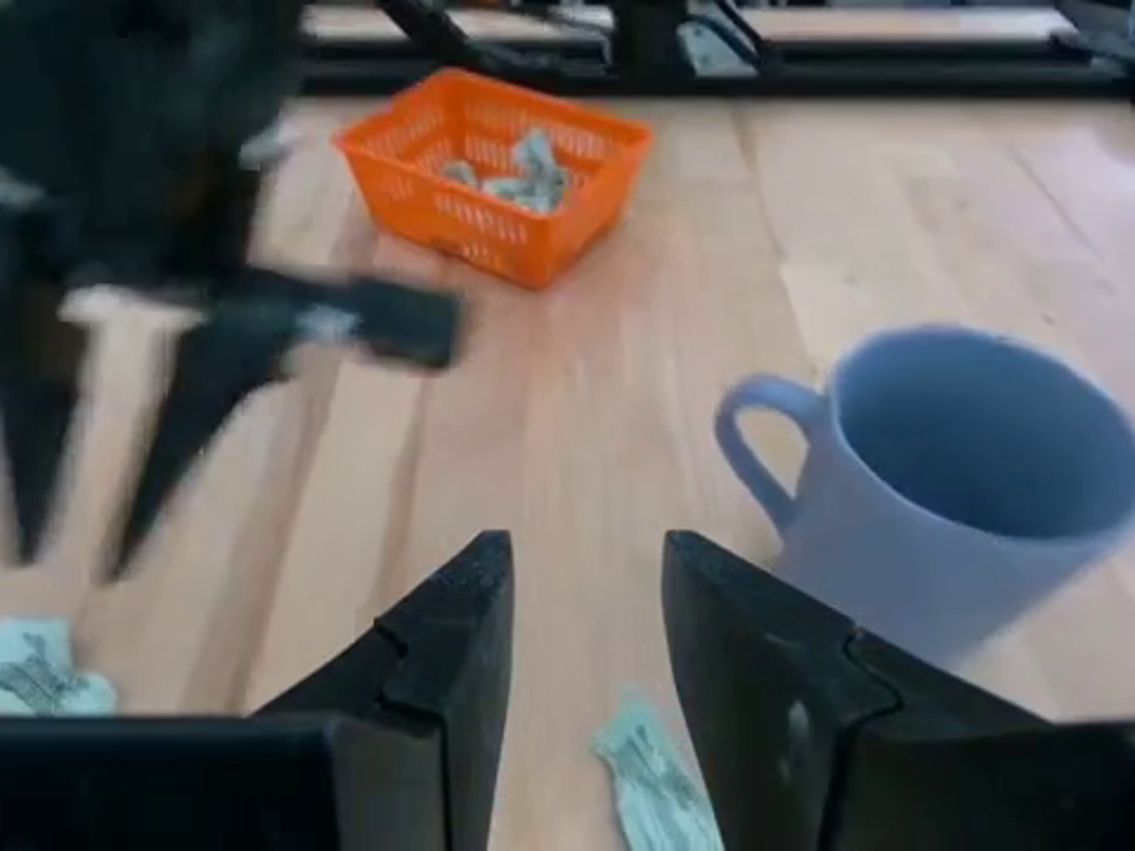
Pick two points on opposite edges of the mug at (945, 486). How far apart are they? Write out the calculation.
Physical span ≈ 8.6 cm
Opposite edges: (851, 355), (1030, 604)
Span in the image = √((1030 - 851)² + (604 - 355)²) = 307 px
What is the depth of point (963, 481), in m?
0.264
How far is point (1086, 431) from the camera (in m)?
0.230
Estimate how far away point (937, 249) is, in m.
0.444
